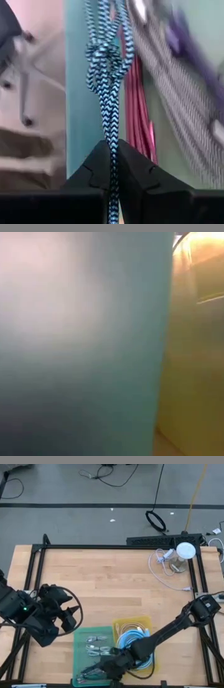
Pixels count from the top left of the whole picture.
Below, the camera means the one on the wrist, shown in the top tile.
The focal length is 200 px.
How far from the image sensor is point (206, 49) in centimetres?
16.0

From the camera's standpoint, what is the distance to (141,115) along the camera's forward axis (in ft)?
0.522

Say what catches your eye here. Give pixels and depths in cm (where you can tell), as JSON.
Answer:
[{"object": "straight stretch", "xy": [113, 149], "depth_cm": 9.2}, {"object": "blue-and-black braided cable", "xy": [105, 56]}]

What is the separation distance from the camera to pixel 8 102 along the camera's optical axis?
1360mm

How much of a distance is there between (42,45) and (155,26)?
51.60 inches

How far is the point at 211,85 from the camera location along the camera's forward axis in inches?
5.77

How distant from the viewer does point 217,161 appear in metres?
0.142

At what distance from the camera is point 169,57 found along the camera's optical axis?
151 mm

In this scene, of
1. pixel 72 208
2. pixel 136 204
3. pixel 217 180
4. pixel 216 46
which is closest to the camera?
pixel 72 208

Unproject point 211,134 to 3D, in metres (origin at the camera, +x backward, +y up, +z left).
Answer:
(-0.145, -0.016, -0.067)

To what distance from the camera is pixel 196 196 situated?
0.036 m

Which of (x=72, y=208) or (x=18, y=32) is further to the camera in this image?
(x=18, y=32)

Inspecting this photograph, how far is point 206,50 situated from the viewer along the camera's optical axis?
160 mm

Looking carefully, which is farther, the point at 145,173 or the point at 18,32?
the point at 18,32

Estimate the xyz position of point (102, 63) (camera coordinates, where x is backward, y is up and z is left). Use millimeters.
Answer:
(-103, 25, 5)

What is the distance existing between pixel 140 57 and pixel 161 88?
0.093 feet

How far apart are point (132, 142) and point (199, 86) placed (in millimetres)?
62

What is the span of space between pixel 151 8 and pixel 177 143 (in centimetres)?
10.2
